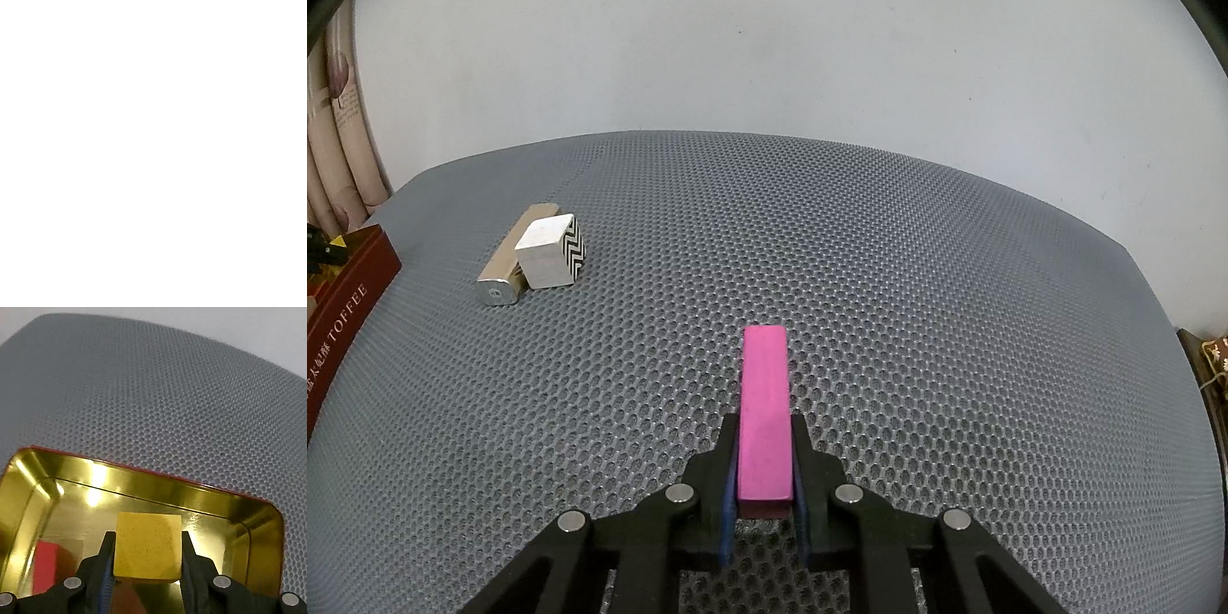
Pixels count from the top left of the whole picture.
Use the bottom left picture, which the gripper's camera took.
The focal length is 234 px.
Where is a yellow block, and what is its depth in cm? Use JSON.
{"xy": [148, 550], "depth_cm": 10.4}
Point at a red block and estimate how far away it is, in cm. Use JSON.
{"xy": [49, 564], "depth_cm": 13.5}
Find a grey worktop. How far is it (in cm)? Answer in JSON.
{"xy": [149, 411], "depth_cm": 21.7}
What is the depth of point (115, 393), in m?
0.225
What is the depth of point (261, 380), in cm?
25.0
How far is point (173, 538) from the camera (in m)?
0.107
